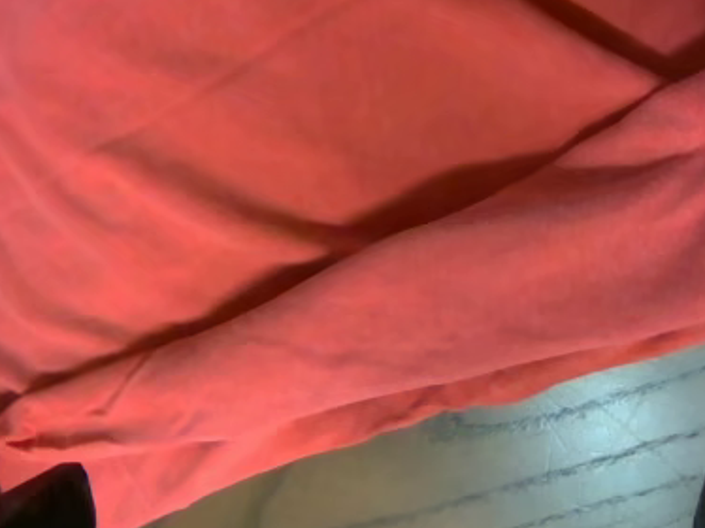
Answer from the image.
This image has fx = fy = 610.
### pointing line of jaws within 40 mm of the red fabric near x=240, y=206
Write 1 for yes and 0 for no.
0

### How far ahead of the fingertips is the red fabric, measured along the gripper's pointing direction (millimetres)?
175 mm

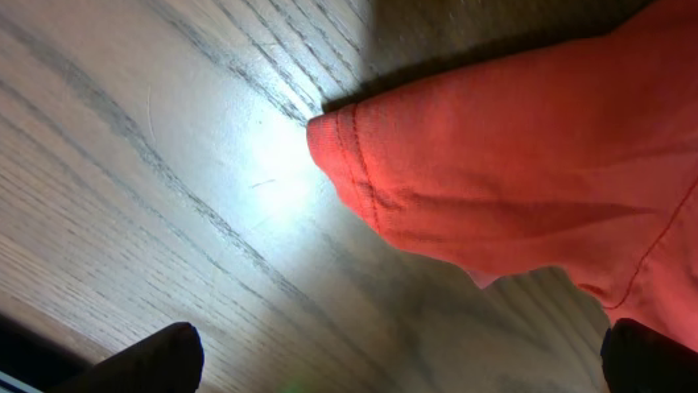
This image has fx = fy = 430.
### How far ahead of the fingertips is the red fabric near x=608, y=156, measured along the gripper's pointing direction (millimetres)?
78 mm

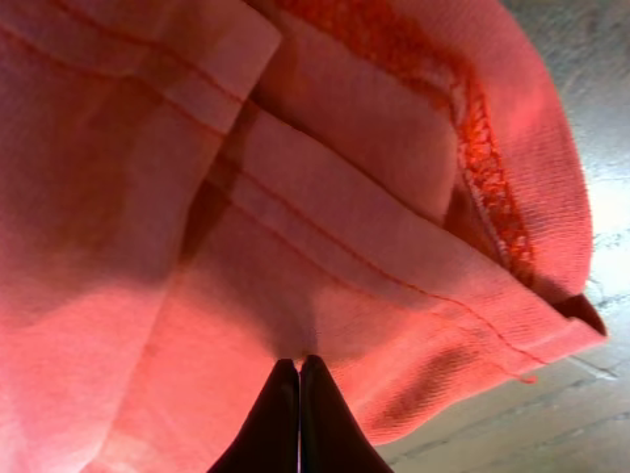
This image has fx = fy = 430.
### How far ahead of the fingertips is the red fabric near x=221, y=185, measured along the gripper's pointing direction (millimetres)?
12 mm

